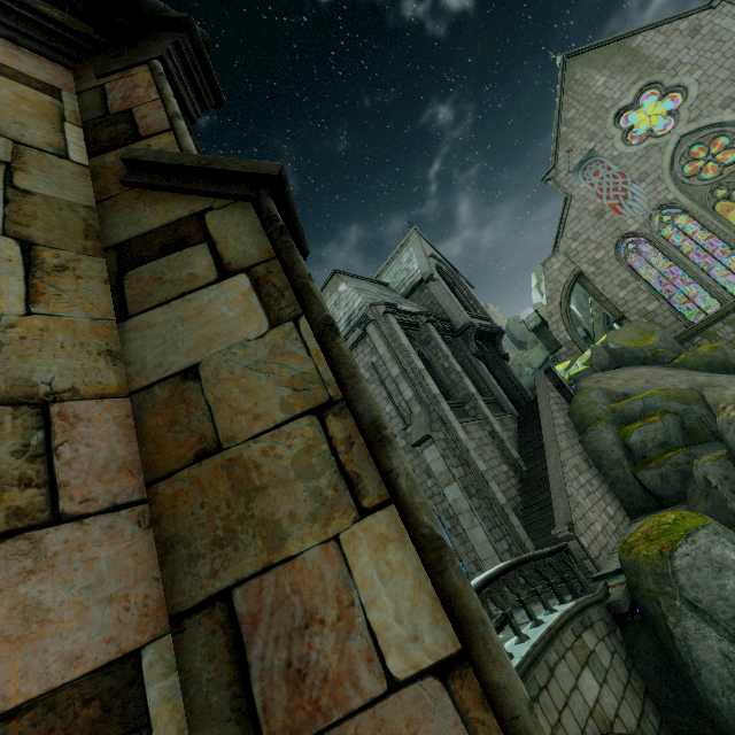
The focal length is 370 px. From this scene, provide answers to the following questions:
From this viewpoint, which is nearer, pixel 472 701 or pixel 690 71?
pixel 472 701

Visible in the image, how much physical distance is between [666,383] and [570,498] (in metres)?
8.67

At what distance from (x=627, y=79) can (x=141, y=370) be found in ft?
110

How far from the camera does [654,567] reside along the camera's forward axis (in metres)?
8.06

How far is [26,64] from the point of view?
8.64 feet

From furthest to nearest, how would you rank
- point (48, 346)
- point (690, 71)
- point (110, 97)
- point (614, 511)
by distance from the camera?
point (690, 71) > point (614, 511) > point (110, 97) > point (48, 346)

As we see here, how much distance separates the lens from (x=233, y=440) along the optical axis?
147 cm

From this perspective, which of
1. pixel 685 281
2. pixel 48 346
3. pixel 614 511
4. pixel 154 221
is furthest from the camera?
pixel 685 281

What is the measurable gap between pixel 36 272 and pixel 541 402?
59.4 feet

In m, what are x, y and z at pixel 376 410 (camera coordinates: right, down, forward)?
(0.03, 0.17, 1.44)

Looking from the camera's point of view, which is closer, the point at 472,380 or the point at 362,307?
the point at 362,307

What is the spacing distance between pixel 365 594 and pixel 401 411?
49.6ft

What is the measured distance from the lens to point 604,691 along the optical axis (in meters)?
6.90

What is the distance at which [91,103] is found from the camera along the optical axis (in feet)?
8.84

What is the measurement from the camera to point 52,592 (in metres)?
1.10

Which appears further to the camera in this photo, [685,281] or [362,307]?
[685,281]

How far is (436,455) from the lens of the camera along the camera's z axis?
44.9 ft

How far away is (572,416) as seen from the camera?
56.2 feet

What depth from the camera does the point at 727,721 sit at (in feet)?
21.9

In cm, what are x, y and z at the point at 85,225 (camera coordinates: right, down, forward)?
(-157, -79, 204)

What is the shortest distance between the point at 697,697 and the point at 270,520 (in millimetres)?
10459

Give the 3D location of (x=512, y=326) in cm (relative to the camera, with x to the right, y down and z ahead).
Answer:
(2431, -682, 6150)

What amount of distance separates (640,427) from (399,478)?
17.0 metres
